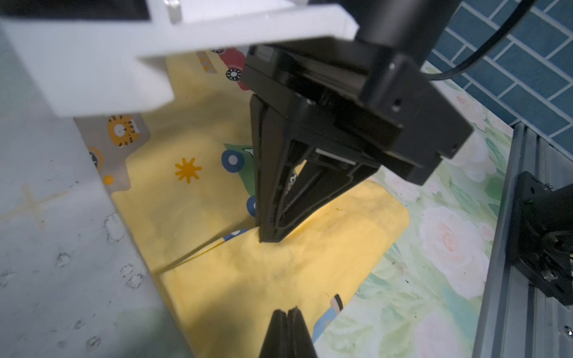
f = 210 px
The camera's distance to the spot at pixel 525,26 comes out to 41 centimeters.
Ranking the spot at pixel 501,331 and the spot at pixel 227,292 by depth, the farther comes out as the spot at pixel 501,331.
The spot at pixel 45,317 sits 10 centimeters from the camera.
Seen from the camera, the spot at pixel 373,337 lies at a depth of 15 centimeters.
